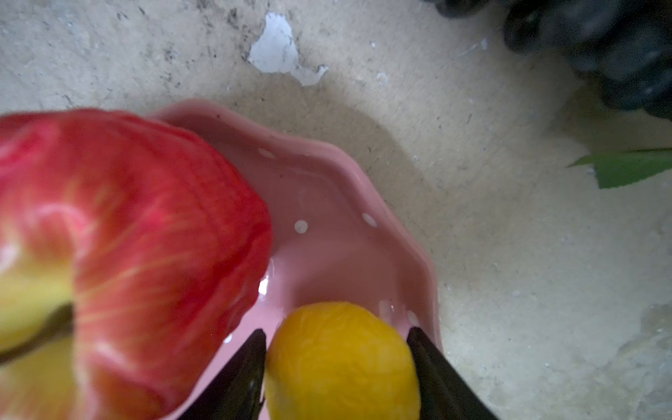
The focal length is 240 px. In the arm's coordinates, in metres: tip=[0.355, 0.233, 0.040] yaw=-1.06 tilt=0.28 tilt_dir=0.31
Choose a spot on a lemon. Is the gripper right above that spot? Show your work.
Lemon: pixel (342, 363)
Going straight down, the gripper lands at: (332, 302)
Offset right in the picture ≈ 0.000 m
Offset up in the picture ≈ 0.015 m, ignoring height (the point only appears below the landing spot because of the viewpoint)
Picture right, in the arm's axes = (cos(yaw), sin(yaw)) = (cos(-1.06), sin(-1.06)) = (0.489, -0.872)
Picture up, in the arm's axes = (-sin(yaw), cos(yaw)) = (0.872, 0.489)
Move = offset right * picture right + offset up * picture up = 0.000 * (0.489, -0.872) + 0.015 * (0.872, 0.489) = (0.013, 0.007) m
Goal = tip + move = (0.355, 0.233) + (0.013, 0.007) = (0.368, 0.240) m
Length of the move = sqrt(0.013^2 + 0.007^2) = 0.015 m
Lined up (within 0.02 m)? 0.015 < 0.02, so yes
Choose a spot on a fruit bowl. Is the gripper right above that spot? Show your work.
Fruit bowl: pixel (363, 188)
Going straight down, the gripper lands at: (332, 302)
Offset right in the picture ≈ 0.009 m
Offset up in the picture ≈ 0.059 m
Picture right, in the arm's axes = (cos(yaw), sin(yaw)) = (cos(-1.06), sin(-1.06)) = (0.489, -0.872)
Picture up, in the arm's axes = (-sin(yaw), cos(yaw)) = (0.872, 0.489)
Move = offset right * picture right + offset up * picture up = 0.009 * (0.489, -0.872) + 0.059 * (0.872, 0.489) = (0.056, 0.021) m
Goal = tip + move = (0.355, 0.233) + (0.056, 0.021) = (0.411, 0.254) m
Length of the move = sqrt(0.056^2 + 0.021^2) = 0.060 m
Lined up (within 0.02 m)? 0.060 >= 0.02, so no
